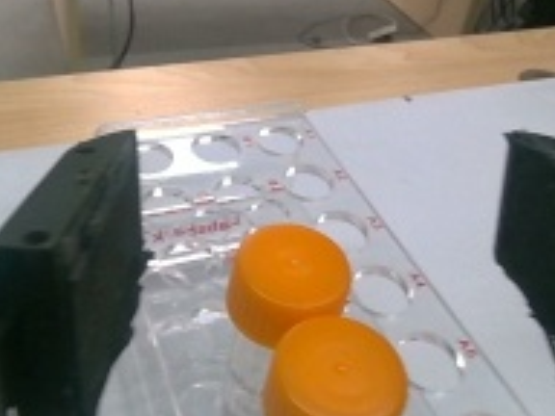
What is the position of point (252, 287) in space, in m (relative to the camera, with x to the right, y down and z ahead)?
(-0.004, 0.013, 0.104)

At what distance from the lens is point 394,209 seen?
0.313 meters

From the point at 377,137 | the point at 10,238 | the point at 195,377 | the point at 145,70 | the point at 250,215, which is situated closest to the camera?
the point at 10,238

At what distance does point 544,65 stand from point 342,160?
0.256 m

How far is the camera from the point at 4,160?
303 mm

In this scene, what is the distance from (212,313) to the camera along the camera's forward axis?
0.540 feet

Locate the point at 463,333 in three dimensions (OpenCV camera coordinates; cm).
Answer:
(4.9, 3.3, 17.1)

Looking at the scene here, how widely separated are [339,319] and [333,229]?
0.098 meters

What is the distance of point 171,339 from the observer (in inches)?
6.17

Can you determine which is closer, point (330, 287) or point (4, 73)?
point (330, 287)

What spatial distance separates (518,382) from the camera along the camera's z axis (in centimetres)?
24.7

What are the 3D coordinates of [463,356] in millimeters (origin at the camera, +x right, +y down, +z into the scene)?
(48, 38, 165)

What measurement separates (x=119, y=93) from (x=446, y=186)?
209 millimetres

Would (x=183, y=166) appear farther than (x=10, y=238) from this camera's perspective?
Yes

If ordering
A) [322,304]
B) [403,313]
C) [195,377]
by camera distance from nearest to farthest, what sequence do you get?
[322,304] < [195,377] < [403,313]

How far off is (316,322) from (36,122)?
30.8 centimetres

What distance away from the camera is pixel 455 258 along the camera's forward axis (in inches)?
11.55

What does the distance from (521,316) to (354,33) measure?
1.824 m

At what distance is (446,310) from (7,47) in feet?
5.854

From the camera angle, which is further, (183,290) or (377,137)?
(377,137)

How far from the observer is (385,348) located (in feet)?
0.322

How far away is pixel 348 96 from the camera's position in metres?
0.429

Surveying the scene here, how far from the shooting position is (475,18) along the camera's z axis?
182.3 centimetres
